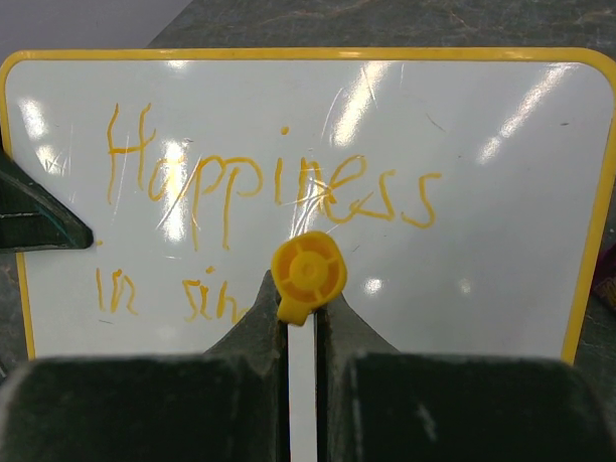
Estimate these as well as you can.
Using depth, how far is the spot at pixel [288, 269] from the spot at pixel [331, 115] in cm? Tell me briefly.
Straight line: 14.5 centimetres.
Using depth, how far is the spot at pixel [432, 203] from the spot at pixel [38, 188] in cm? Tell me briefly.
Straight line: 24.7 centimetres.
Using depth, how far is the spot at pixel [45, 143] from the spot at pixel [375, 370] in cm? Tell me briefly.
Straight line: 28.5 centimetres.
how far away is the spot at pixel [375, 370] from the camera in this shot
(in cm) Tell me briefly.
Roughly 4.0 centimetres from the viewpoint.
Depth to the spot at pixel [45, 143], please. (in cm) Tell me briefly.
Approximately 25.2 centimetres.
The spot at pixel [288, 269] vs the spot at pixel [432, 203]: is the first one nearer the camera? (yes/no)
Yes.
